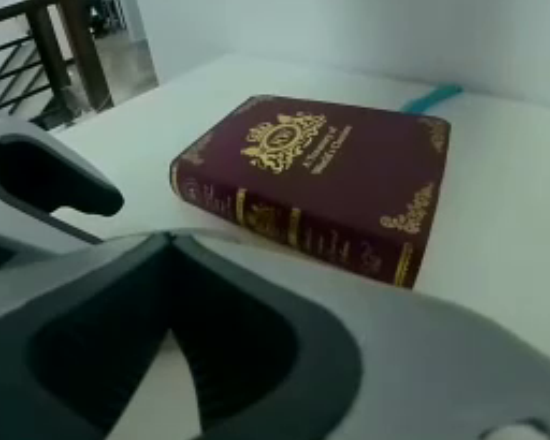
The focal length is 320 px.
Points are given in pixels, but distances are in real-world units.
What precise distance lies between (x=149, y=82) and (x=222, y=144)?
276.0 centimetres

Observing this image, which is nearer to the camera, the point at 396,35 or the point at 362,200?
the point at 362,200

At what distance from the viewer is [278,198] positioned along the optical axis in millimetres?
253

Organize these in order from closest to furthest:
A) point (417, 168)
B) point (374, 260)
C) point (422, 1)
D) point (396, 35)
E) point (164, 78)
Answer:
point (374, 260)
point (417, 168)
point (422, 1)
point (396, 35)
point (164, 78)

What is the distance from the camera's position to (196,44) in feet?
2.294

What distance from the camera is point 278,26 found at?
0.520 meters

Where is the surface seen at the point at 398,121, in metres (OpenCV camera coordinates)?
(0.117, -0.083, 0.300)

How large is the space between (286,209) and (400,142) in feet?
0.382

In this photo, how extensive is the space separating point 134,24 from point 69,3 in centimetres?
276.7

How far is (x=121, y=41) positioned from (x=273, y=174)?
4.985m

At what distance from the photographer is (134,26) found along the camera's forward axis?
362.6cm

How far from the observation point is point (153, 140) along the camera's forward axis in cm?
41.1

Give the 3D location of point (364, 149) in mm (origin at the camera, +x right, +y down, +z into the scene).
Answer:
(76, -56, 280)

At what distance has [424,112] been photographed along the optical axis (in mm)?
381

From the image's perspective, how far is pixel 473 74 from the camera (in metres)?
0.383

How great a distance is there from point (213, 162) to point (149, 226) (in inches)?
3.44

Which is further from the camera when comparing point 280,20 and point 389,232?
point 280,20

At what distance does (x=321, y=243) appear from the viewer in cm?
24.5

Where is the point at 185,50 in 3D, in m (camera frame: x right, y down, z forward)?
(-0.220, -0.434, 0.745)

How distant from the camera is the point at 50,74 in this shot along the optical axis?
62.80 inches

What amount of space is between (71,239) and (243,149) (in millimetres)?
190

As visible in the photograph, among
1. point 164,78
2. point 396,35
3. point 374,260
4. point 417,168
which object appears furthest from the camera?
point 164,78

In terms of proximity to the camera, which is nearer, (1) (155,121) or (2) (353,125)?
(2) (353,125)
